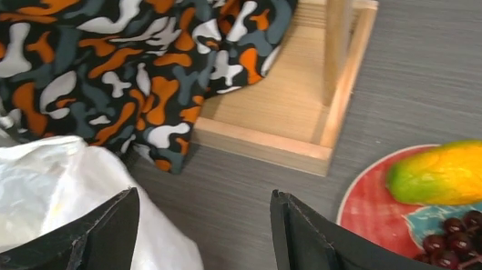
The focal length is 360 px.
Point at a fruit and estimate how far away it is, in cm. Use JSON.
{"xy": [456, 173], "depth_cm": 32.7}
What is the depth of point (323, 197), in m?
0.42
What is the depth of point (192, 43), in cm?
44.6
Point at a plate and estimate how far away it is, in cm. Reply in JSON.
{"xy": [395, 225], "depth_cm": 37.9}
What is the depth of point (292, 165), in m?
0.43
